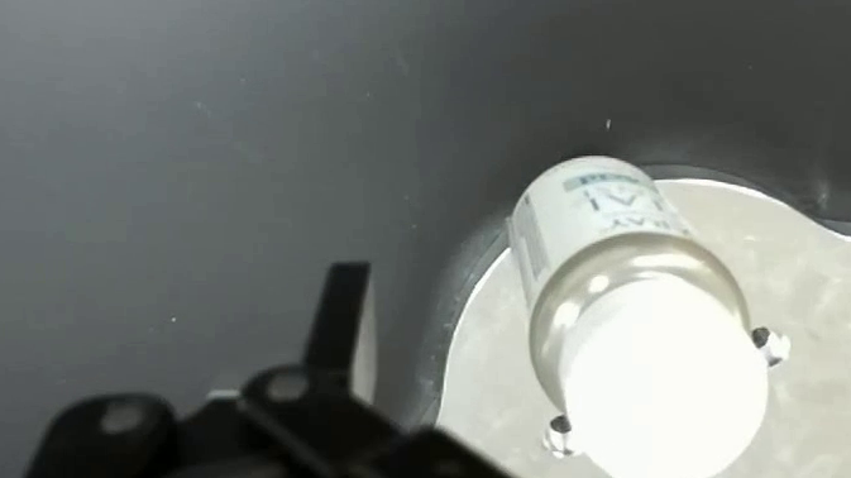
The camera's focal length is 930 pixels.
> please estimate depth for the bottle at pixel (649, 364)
18.4 centimeters.
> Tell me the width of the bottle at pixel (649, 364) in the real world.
4.8 centimeters.
